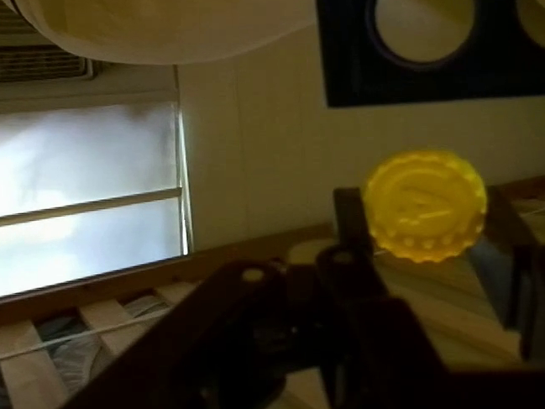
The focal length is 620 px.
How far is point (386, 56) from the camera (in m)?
0.150
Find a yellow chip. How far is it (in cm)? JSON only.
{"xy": [424, 196], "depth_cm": 15.8}
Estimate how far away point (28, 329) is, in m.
1.041
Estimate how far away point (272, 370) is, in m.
0.120
